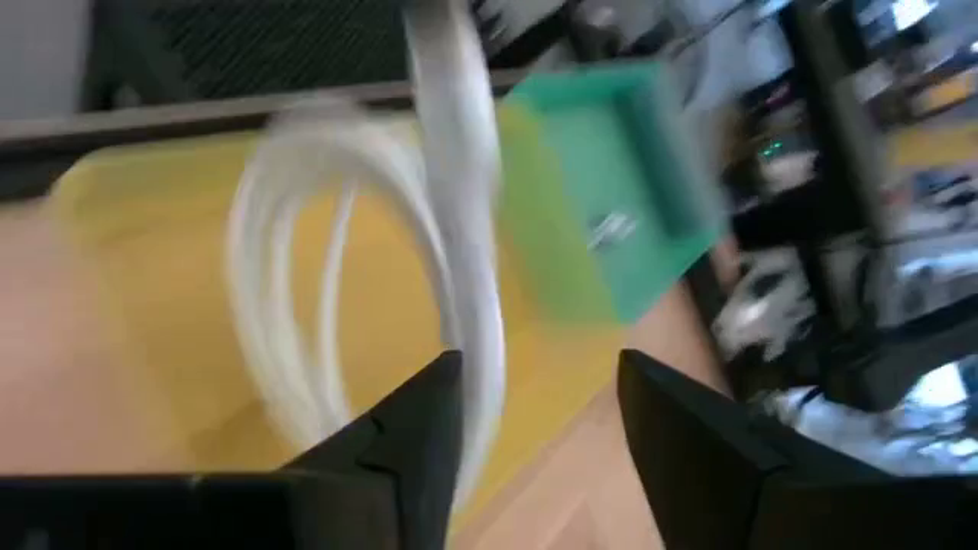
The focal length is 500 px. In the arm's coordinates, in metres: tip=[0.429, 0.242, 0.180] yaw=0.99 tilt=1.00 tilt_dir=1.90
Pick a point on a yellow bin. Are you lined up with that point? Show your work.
Yellow bin: pixel (138, 306)
Where the gripper would land if it went straight down: (256, 423)
Gap right in the picture ≈ -0.056 m
Gap up in the picture ≈ 0.043 m
Picture right, in the arm's axes = (cos(yaw), sin(yaw)) = (cos(0.99), sin(0.99)) = (0.549, 0.836)
Picture up, in the arm's axes = (-sin(yaw), cos(yaw)) = (-0.836, 0.549)
Move = gap right × picture right + gap up × picture up = -0.056 × (0.549, 0.836) + 0.043 × (-0.836, 0.549) = (-0.067, -0.023) m
Target = tip + move = (0.429, 0.242) + (-0.067, -0.023) = (0.362, 0.219) m
Length of the move = √((-0.067)² + (-0.023)²) = 0.071 m
Lined up (within 0.02 m)? 0.071 ≥ 0.02, so no
